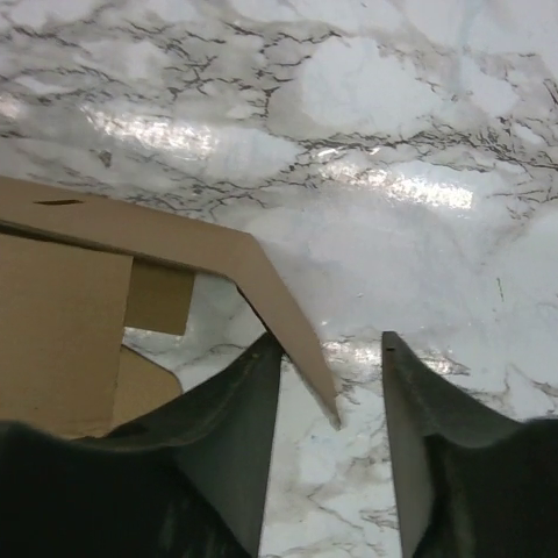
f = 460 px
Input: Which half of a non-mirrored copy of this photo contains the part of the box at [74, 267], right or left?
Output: left
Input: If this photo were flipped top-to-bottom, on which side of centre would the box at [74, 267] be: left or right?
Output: left
